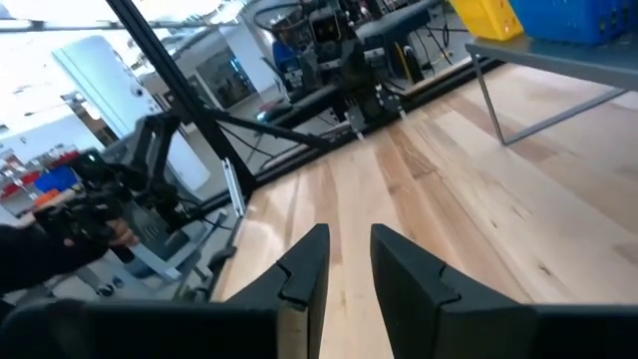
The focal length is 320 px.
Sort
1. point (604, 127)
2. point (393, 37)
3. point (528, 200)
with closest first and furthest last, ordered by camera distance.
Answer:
point (528, 200)
point (604, 127)
point (393, 37)

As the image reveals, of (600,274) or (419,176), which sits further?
(419,176)

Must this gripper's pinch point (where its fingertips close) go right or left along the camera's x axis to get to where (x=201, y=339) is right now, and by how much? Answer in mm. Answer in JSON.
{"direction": "left", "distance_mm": 24}

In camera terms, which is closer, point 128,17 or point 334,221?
point 334,221

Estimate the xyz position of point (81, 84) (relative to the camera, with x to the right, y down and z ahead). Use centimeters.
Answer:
(-262.1, -106.7, 353.0)

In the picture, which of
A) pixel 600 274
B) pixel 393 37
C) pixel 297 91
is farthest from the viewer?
pixel 393 37

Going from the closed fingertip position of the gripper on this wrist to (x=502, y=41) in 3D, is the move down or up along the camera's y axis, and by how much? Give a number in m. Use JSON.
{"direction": "up", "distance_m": 0.166}

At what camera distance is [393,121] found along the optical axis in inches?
29.73

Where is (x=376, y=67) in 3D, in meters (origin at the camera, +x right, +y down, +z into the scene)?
(0.097, -0.195, 0.555)

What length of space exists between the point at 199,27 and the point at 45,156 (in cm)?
240.6

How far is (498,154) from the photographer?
0.446 meters

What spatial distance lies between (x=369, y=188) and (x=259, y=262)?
0.218m

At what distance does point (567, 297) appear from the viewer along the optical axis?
250 millimetres

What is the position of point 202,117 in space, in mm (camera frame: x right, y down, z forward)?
(-271, -149, 750)

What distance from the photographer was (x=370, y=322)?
0.324 metres

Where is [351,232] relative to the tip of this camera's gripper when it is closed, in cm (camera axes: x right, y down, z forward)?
(3.5, 5.6, 36.0)

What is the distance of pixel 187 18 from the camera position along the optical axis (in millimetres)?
4202

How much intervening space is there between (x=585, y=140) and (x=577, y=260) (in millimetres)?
192

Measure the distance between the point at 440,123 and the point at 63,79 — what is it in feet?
14.868

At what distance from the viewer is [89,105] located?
366.8cm

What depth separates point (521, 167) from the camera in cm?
40.1

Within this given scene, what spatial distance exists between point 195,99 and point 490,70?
66.4 centimetres

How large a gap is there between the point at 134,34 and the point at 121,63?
3.873 meters

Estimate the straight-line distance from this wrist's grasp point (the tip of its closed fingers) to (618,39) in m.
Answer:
0.250

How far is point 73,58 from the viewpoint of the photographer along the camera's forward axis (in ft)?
11.512

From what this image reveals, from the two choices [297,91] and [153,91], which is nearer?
[297,91]

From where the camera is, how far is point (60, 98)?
371.1cm
